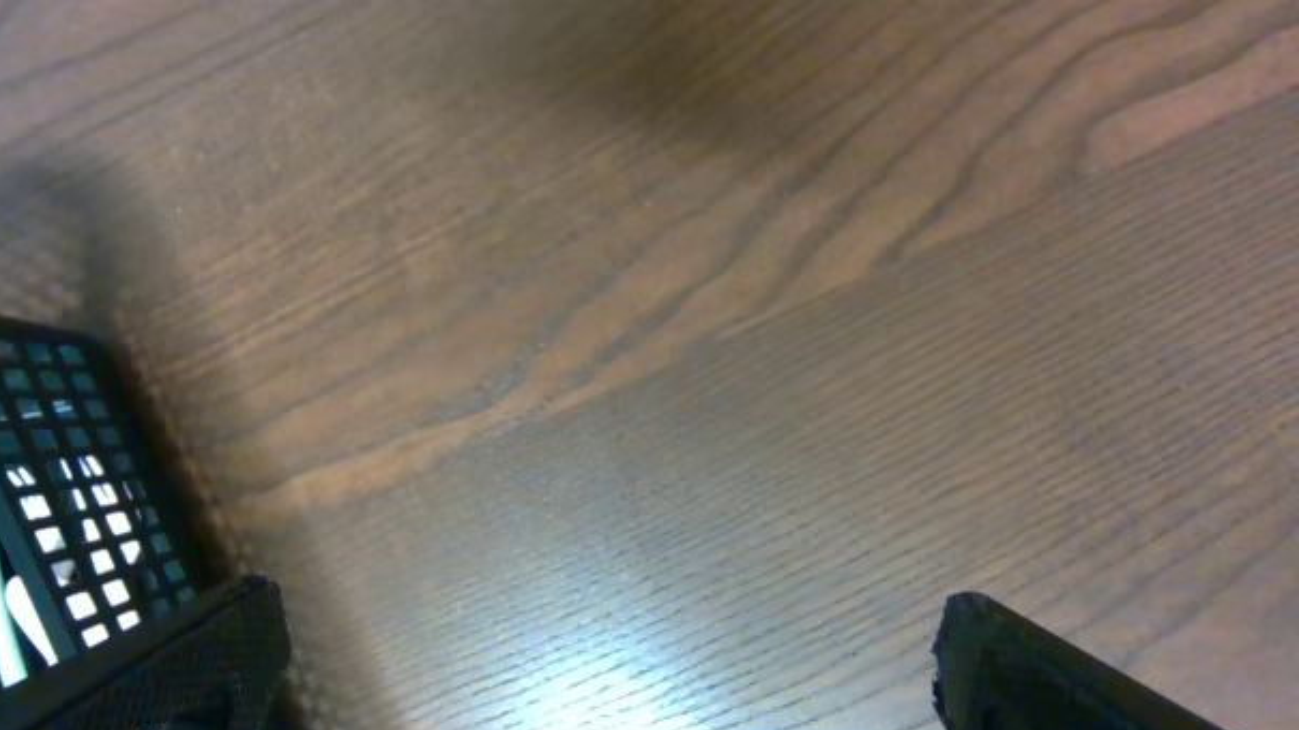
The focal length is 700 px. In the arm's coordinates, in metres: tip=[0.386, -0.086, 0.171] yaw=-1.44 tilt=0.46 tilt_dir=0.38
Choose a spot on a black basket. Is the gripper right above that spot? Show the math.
Black basket: at (33, 421)
Where the gripper would land: (663, 481)
Offset right in the picture ≈ -0.217 m
Offset up in the picture ≈ 0.022 m
Picture right, in the arm's axes = (cos(yaw), sin(yaw)) = (cos(-1.44), sin(-1.44)) = (0.130, -0.991)
Picture up, in the arm's axes = (-sin(yaw), cos(yaw)) = (0.991, 0.130)
Move = offset right · picture right + offset up · picture up = -0.217 · (0.130, -0.991) + 0.022 · (0.991, 0.130) = (-0.006, 0.218) m
Goal = tip + move = (0.386, -0.086) + (-0.006, 0.218) = (0.380, 0.132) m
Distance to move = √((-0.006)² + 0.218²) = 0.218 m
Lined up (within 0.02 m)? 0.218 ≥ 0.02, so no
